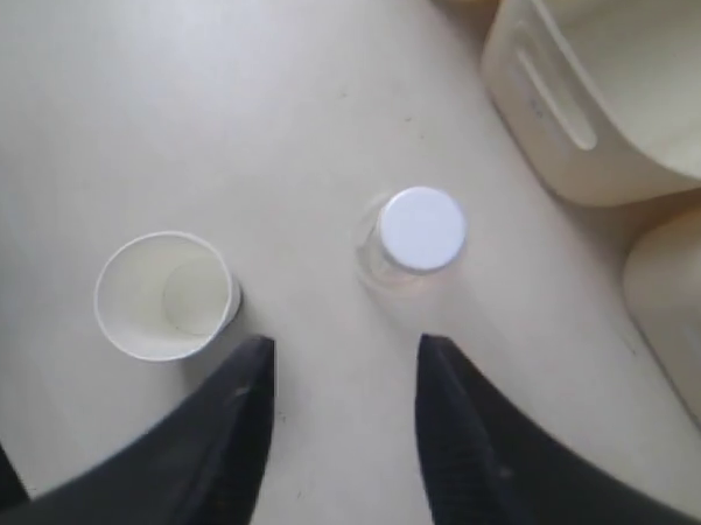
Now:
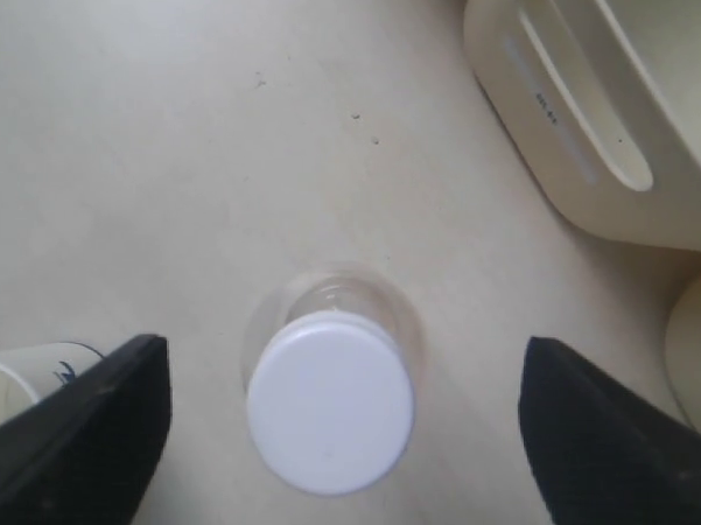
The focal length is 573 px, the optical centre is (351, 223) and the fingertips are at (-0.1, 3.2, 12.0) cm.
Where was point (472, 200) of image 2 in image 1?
[487, 179]
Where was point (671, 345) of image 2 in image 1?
[628, 279]
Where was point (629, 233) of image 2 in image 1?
[590, 190]
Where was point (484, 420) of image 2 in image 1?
[496, 329]
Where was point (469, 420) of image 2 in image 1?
[485, 328]
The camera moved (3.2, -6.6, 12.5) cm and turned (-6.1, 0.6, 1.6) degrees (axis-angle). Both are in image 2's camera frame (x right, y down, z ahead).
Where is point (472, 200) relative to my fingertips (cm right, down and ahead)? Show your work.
Match in image 1: (487, 179)
Lens distortion: small
Corrected for the turn = (487, 179) rotated by (6.1, -0.6, -1.6) degrees = (480, 113)
Shift in y = 113 - 200 = -87 px
Pixels from centre = 113 - 223 = -110 px
Depth = (focal length * move down - pixels from centre * move ahead) / shift = (573 * (-6.6) - (-110) * 12.5) / (-87) = (-3781.8 - (-1375)) / (-87) = -2406.8 / (-87) = 27.7 cm
Right of the camera = (x - centre x) * depth / focal length = (472 - 351) * 27.7 / 573 = 5.8 cm
Down from the camera = (y - centre y) * depth / focal length = (200 - 223) * 27.7 / 573 = -1.1 cm
Offset = (right, down, depth) - fingertips = (5.8, -1.1, 27.7) - (-0.1, 3.2, 12.0) = (5.9, -4.3, 15.7) cm
Would closing now pinch that exact spot? no
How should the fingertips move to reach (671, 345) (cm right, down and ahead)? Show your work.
Match in image 1: (628, 279)
Lens distortion: small
Corrected for the turn = (628, 279) rotated by (6.1, -0.6, -1.6) degrees = (620, 210)
Shift in y = 210 - 345 = -135 px
Pixels from centre = 210 - 223 = -13 px
Depth = (focal length * move down - pixels from centre * move ahead) / shift = (573 * (-6.6) - (-13) * 12.5) / (-135) = (-3781.8 - (-162.5)) / (-135) = -3619.3 / (-135) = 26.8 cm
Right of the camera ≈ 14.8 cm
Down from the camera ≈ 5.7 cm
Offset = (right, down, depth) - fingertips = (14.8, 5.7, 26.8) - (-0.1, 3.2, 12.0) = (14.9, 2.5, 14.8) cm
Would closing now pinch that exact spot? no
